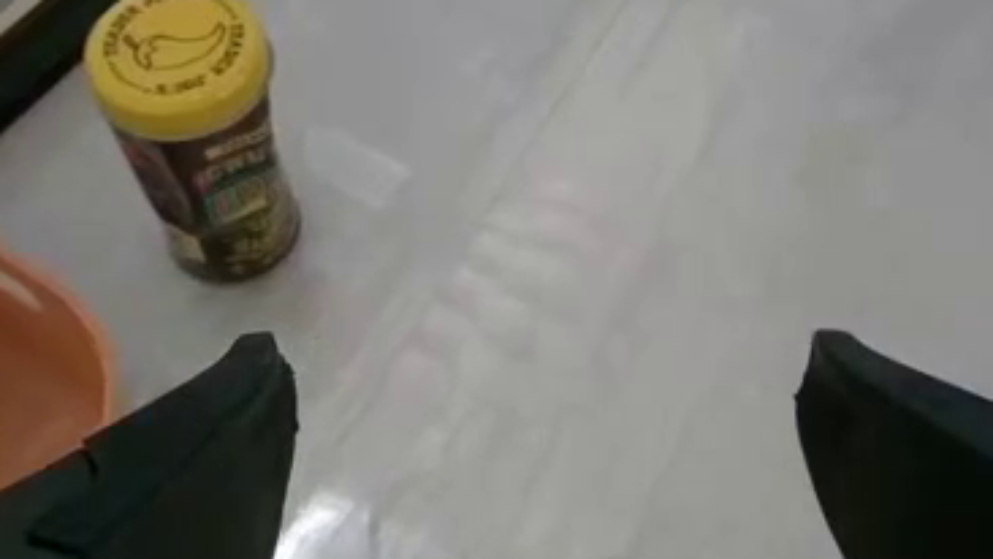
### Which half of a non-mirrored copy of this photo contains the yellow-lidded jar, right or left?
Left

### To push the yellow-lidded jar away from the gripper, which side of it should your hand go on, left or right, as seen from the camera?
Right

